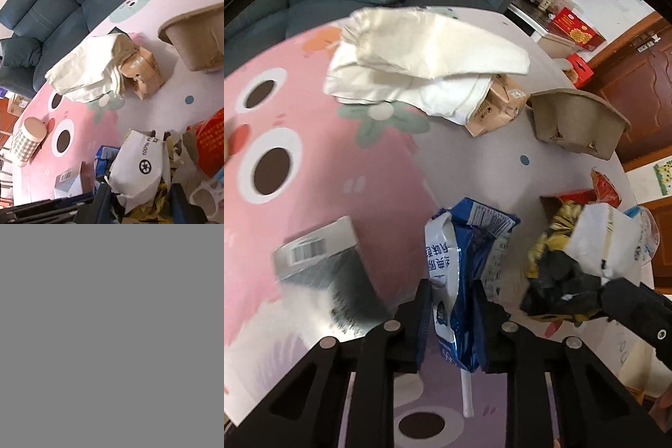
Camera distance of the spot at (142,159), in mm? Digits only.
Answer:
114
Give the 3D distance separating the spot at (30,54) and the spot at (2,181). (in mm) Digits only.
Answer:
1322
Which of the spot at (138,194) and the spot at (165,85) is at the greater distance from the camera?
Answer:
spot at (165,85)
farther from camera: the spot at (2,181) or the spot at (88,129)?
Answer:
spot at (2,181)
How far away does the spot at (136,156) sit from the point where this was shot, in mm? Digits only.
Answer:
116
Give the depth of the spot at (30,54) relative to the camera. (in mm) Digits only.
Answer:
1479
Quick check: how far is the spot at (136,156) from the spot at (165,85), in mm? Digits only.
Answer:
142
